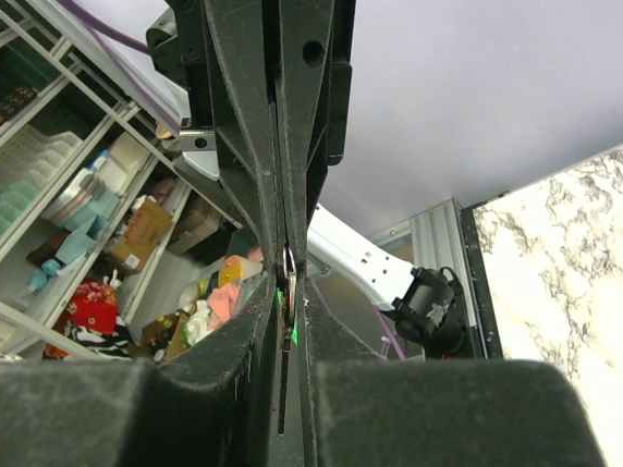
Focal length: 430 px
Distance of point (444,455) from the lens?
Looking through the camera, point (444,455) is about 1.2 inches away.

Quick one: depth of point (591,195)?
The photo places point (591,195) at a depth of 24.9 inches.

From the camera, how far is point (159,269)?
The estimated depth of point (159,269) from the camera is 104.2 inches.

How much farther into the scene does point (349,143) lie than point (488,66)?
Point (349,143) is more remote from the camera than point (488,66) by 5.1 inches.

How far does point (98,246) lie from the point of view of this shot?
Point (98,246) sits 82.9 inches from the camera.

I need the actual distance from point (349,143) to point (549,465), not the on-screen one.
Point (349,143) and point (549,465) are 29.7 inches apart.

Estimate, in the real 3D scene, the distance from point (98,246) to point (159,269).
The distance separating point (98,246) and point (159,269) is roughly 22.6 inches.

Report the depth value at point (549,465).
Point (549,465) is at a depth of 1.1 inches.

